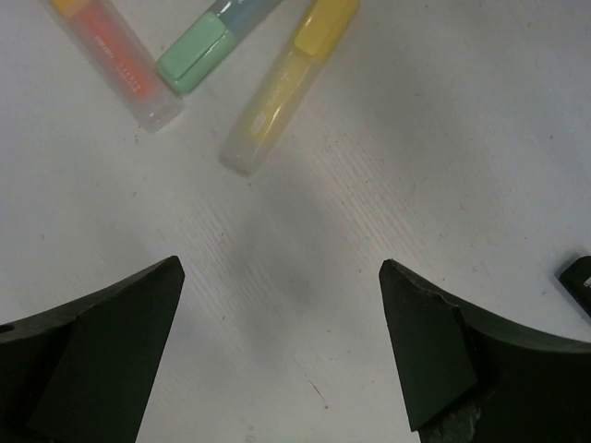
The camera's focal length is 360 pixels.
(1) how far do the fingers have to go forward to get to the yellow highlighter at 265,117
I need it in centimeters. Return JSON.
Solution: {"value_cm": 9.6}
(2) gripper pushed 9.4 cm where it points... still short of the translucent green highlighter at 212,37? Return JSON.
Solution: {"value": true}
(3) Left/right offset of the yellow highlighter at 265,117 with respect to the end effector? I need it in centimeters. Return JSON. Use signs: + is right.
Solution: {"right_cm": -1.2}
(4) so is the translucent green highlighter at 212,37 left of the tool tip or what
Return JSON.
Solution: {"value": true}
